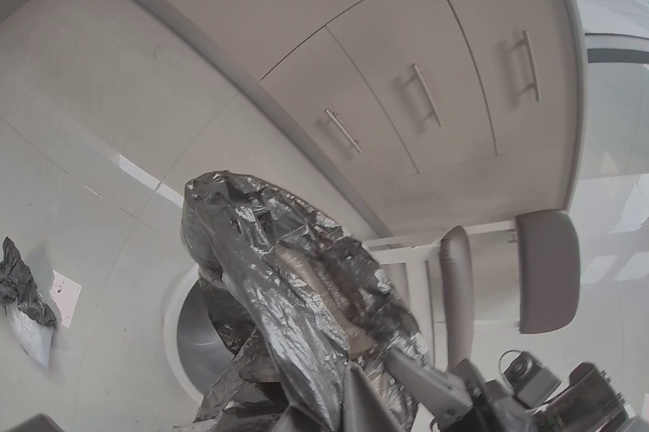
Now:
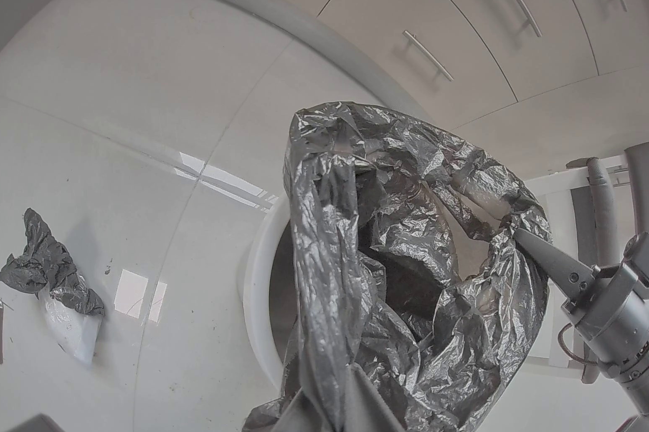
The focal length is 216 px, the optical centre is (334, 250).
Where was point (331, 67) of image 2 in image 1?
[267, 123]
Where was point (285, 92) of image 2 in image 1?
[221, 146]
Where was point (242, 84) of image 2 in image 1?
[185, 136]
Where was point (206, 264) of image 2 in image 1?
[138, 292]
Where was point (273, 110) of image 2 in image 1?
[207, 163]
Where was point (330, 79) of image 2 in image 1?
[263, 135]
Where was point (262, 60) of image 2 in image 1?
[206, 112]
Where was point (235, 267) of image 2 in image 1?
[161, 296]
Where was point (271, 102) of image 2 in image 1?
[207, 155]
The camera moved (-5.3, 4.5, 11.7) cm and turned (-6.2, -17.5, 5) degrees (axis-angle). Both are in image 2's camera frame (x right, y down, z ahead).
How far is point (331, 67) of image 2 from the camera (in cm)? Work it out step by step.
In image 1: (267, 123)
Lens distortion: too large to triangulate
Depth by eye ≈ 47.3 cm
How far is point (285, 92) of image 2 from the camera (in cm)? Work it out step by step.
In image 1: (221, 146)
Lens distortion: too large to triangulate
Depth by eye ≈ 39.7 cm
